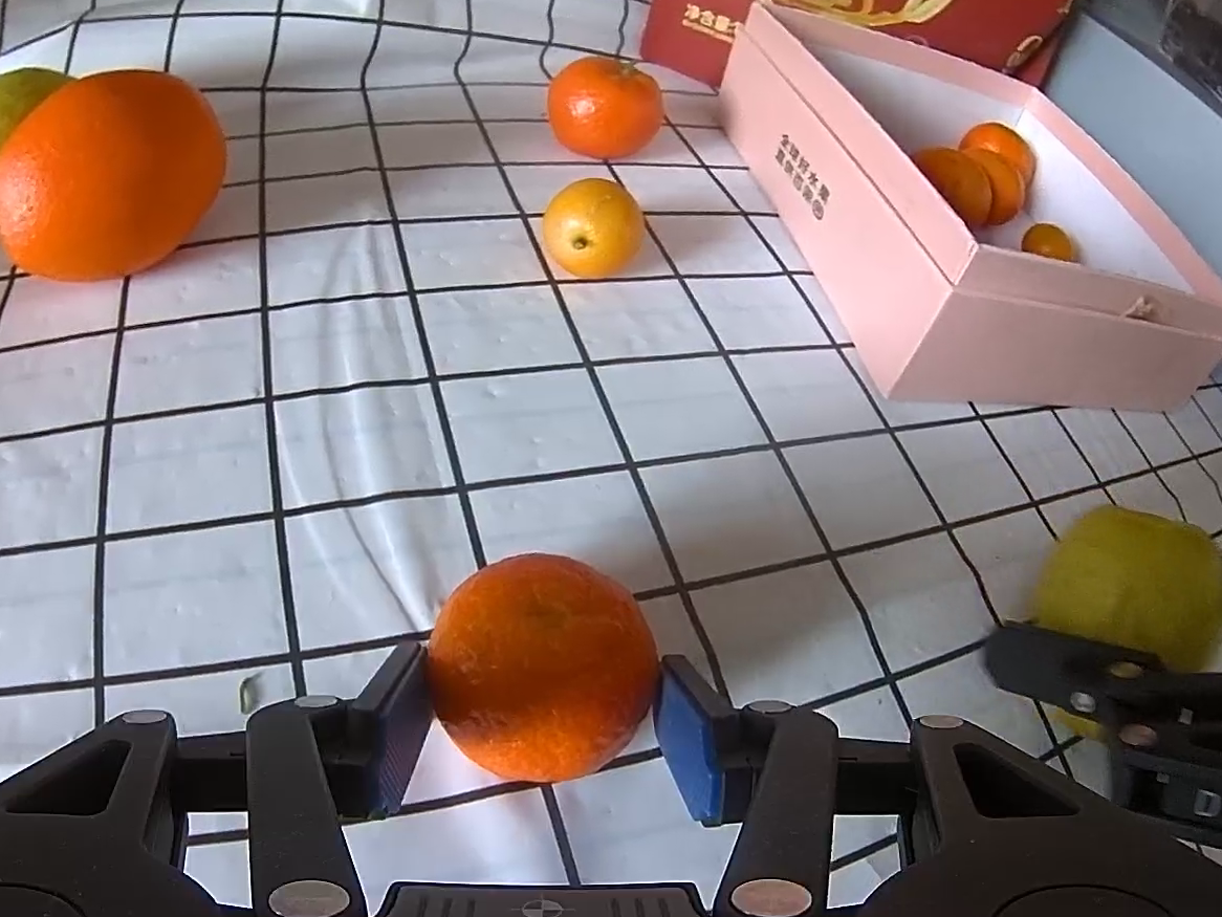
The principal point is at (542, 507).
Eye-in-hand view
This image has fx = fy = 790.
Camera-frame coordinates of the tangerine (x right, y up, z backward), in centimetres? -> (0.1, -3.0, -12.9)
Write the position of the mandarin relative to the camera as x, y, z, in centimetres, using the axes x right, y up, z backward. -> (2.6, 14.9, -28.6)
